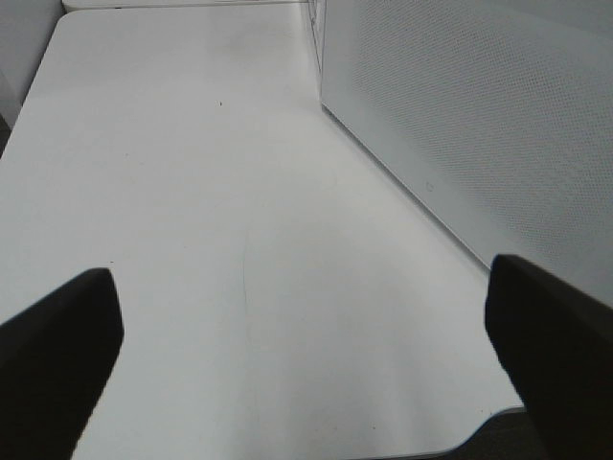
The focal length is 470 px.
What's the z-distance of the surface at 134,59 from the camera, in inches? 24.0 in
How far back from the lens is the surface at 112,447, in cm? 31.1 cm
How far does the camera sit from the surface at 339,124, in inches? 20.9 in
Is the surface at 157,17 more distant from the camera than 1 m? No
